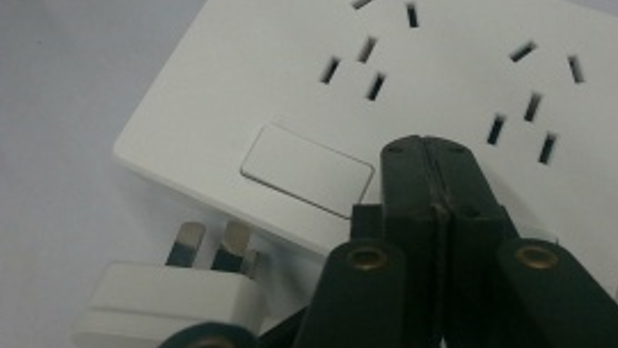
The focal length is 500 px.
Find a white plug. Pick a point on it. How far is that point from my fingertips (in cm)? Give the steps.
Where the fingertips would meet: pixel (418, 179), depth ≈ 11.2 cm
White plug: pixel (152, 301), depth ≈ 9.9 cm
Forward = object depth - fingertip depth = 9.9 - 11.2 = -1.3 cm
Right of the fingertips ≈ -5.4 cm
Down from the fingertips ≈ 2.4 cm
Distance = √(forward² + right² + down²) = √((-1.3)² + (-5.4)² + 2.4²) = 6.1 cm
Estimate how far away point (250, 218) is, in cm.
11.4
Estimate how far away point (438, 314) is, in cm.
7.6
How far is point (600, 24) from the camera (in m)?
0.128
